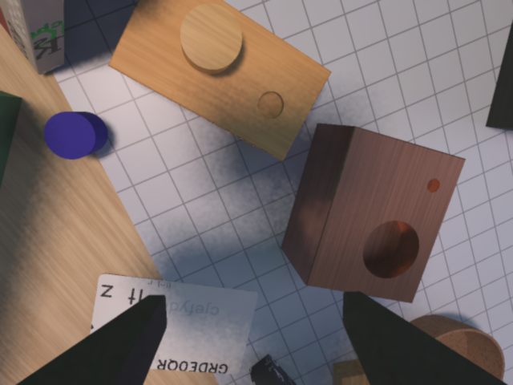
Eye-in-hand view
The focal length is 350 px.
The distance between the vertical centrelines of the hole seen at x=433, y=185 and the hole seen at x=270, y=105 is 80mm.
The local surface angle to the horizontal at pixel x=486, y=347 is 76 deg.
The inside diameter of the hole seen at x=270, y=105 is 11mm.
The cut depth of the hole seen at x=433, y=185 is 5mm.
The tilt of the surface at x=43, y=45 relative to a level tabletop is 90 deg.
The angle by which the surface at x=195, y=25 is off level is 0 deg.
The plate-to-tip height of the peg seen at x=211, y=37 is 15mm.
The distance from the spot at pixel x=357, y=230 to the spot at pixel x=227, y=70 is 86mm.
